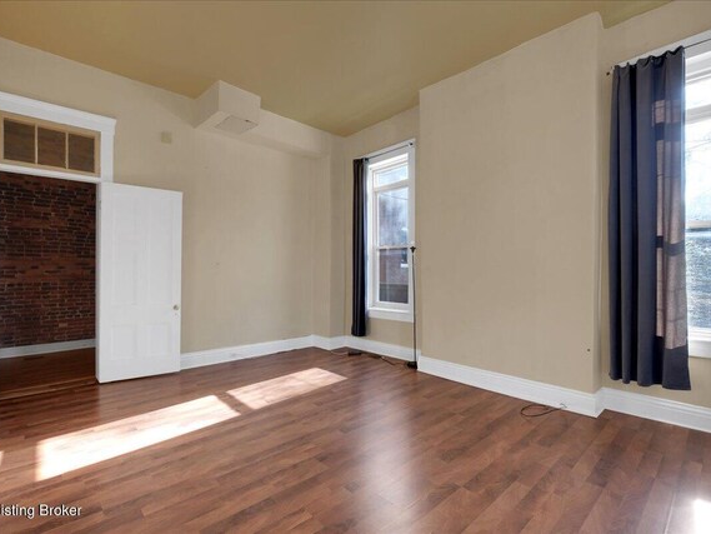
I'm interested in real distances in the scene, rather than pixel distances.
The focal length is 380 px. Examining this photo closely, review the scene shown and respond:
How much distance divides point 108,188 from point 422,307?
3.64 meters

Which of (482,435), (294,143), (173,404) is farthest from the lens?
(294,143)

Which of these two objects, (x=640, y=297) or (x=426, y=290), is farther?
(x=426, y=290)

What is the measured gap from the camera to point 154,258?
408cm

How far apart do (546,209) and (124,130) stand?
438cm

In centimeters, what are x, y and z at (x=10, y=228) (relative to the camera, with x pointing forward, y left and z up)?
(521, 497, 56)

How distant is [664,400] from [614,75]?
104 inches

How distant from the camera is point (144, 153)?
4.15m

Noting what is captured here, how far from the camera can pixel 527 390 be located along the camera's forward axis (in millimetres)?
3487

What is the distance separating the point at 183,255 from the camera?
4421mm

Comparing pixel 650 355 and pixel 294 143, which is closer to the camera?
pixel 650 355

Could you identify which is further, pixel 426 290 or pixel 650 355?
pixel 426 290

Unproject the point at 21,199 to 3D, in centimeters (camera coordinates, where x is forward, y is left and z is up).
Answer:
(531, 490, 99)

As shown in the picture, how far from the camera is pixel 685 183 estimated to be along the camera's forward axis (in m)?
2.92

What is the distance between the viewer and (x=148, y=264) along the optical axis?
13.2 feet

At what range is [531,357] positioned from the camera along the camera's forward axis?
349cm

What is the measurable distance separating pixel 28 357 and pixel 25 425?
319 centimetres

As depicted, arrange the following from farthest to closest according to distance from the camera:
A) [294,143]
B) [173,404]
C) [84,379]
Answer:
[294,143]
[84,379]
[173,404]

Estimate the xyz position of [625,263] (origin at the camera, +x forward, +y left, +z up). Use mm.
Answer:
(3080, -2147, 31)

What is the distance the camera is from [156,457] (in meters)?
2.34

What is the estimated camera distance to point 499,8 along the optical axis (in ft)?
10.0

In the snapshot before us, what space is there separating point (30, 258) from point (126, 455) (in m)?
4.72

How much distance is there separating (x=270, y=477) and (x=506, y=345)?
8.18 ft
